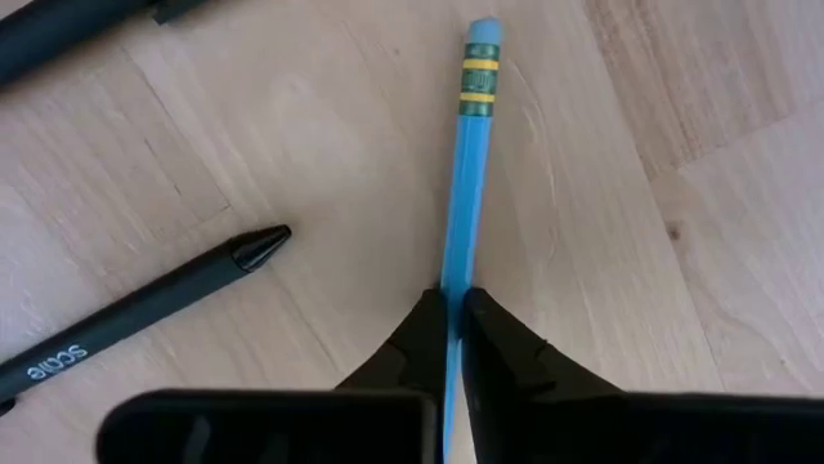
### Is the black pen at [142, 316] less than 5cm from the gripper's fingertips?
no

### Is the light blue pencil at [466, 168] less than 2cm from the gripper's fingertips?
no

